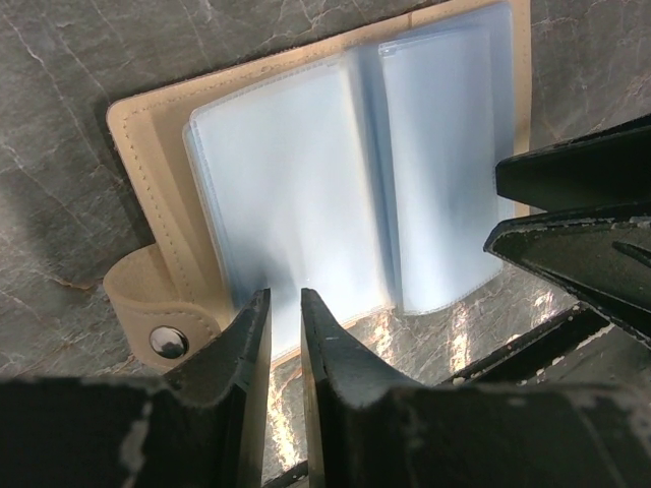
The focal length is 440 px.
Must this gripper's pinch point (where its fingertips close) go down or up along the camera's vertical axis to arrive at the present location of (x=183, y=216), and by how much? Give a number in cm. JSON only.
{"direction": "up", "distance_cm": 2.7}

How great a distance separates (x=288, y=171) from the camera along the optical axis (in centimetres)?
13.8

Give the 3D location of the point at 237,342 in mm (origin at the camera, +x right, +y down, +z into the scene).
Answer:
(-20, 22, 96)

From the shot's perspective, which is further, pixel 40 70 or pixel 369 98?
pixel 369 98

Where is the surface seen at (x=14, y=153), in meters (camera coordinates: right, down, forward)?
(-0.077, -0.023, 0.103)

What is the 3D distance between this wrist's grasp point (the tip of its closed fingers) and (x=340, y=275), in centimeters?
2.5

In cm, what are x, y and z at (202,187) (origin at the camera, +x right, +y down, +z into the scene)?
(-3.6, -1.6, 12.6)

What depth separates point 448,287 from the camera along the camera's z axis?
0.187m

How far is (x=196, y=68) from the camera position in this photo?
0.120m

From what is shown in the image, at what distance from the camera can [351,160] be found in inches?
5.91

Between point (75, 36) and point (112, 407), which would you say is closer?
point (112, 407)

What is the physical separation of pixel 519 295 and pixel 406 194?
0.115 metres

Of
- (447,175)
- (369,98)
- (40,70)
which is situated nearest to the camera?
(40,70)

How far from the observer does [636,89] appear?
235mm

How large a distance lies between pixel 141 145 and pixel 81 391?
9.9 cm

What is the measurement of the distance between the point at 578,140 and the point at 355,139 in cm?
8.2

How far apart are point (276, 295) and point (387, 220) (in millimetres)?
51

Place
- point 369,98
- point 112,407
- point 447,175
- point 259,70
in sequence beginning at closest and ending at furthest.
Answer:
point 112,407 < point 259,70 < point 369,98 < point 447,175

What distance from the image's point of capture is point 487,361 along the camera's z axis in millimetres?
244

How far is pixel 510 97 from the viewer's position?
17.9 cm

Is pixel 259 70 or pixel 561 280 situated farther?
pixel 561 280

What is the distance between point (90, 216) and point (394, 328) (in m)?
0.131

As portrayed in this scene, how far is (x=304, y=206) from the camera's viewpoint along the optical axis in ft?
0.476

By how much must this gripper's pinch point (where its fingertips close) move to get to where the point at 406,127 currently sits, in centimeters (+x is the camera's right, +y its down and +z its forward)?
(4.1, -5.9, 0.4)

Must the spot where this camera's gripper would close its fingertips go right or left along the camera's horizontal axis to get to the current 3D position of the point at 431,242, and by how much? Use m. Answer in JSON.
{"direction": "right", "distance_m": 0.055}

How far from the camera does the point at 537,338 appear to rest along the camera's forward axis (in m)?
0.272

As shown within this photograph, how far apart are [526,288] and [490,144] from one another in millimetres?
97
